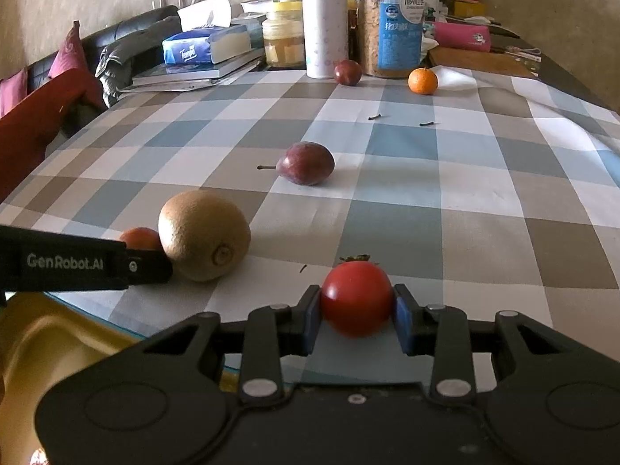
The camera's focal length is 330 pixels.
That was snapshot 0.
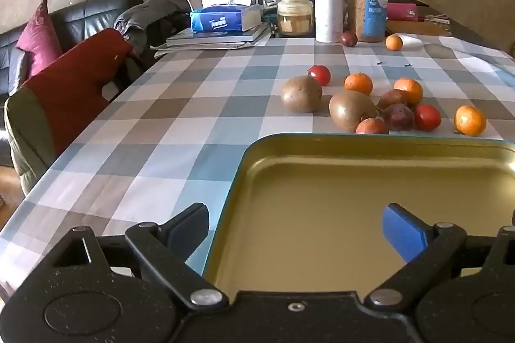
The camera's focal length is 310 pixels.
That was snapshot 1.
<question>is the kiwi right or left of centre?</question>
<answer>right</answer>
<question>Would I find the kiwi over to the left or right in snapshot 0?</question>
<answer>left</answer>
